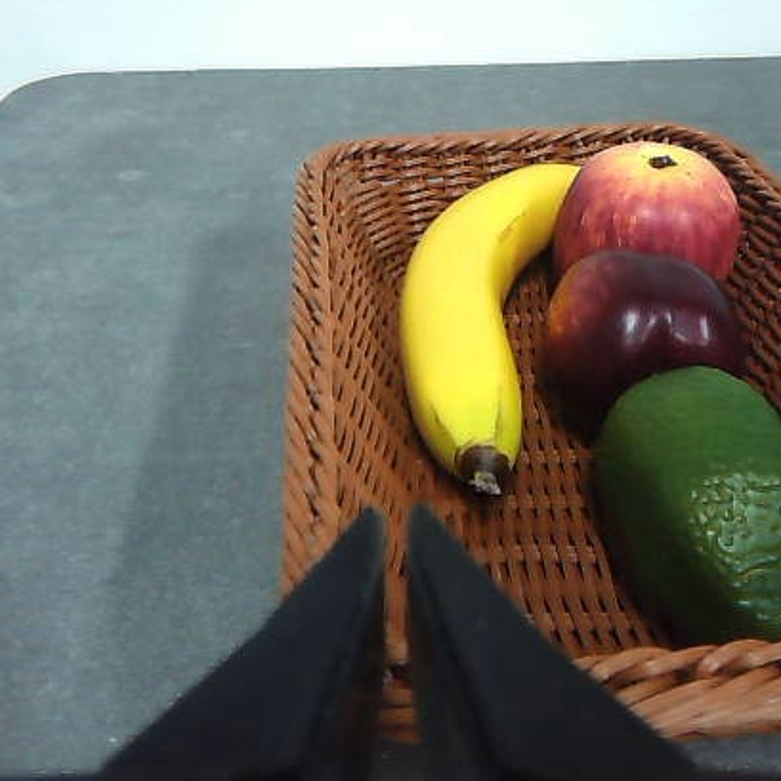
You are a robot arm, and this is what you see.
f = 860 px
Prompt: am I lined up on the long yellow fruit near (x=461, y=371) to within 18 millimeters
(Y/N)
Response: N

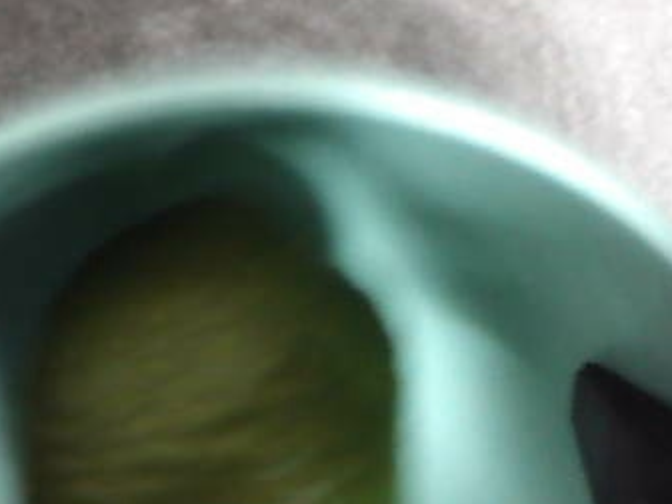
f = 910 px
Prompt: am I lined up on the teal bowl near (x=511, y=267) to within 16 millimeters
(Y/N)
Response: N

